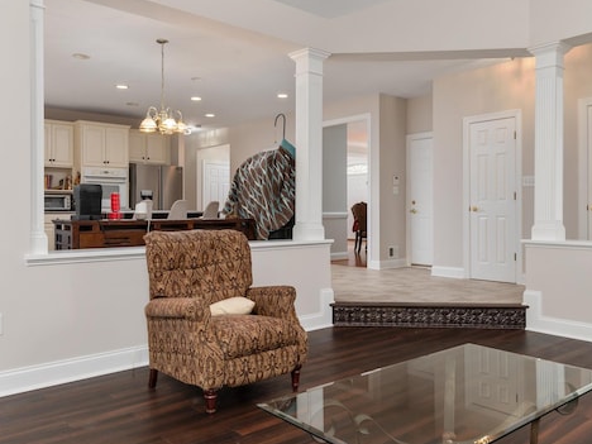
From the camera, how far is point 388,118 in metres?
7.64

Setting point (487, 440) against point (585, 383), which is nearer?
point (487, 440)

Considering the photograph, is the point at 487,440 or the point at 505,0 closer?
the point at 487,440

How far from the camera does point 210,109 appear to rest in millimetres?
8875

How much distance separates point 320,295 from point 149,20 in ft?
9.76

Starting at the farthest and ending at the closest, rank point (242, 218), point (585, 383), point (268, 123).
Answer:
1. point (268, 123)
2. point (242, 218)
3. point (585, 383)

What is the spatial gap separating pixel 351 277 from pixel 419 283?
98 centimetres

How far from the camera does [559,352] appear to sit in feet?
12.8

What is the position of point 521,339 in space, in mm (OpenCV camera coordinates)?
(1845, 960, 4294)

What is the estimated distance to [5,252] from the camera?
10.0 feet

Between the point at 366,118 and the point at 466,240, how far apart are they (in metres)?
2.33

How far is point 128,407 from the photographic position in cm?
282

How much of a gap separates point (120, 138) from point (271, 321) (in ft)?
22.6

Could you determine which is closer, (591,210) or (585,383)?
(585,383)

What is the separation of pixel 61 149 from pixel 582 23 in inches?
291

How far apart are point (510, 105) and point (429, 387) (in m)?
4.98

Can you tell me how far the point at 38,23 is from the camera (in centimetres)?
320

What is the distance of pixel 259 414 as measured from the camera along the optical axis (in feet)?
8.88

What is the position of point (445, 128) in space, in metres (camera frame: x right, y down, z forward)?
(1.98, -1.24, 6.88)

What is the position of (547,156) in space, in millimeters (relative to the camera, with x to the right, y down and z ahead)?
(2188, -574, 4540)

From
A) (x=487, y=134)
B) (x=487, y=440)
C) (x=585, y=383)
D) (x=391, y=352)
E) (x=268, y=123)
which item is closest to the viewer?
(x=487, y=440)

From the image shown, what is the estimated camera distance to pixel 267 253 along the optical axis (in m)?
4.39

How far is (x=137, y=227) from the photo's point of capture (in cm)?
406
